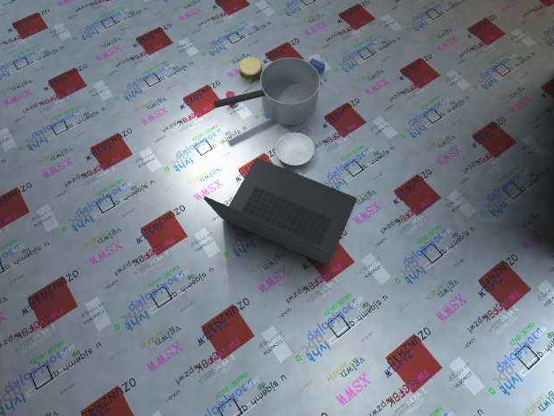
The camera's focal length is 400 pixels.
Verify: the laptop at (288,210) has smaller depth from the camera than the can at (250,68).
A. No
B. Yes
B
Verify: the spot at pixel (322,227) has smaller depth from the camera than the pot at (287,88).
A. No
B. Yes
B
Verify: the spot at pixel (50,120) has smaller depth from the camera than the spot at pixel (315,256).
A. No
B. Yes
A
Verify: the spot at pixel (94,280) has smaller depth from the camera than the spot at pixel (310,112).
A. No
B. Yes
B
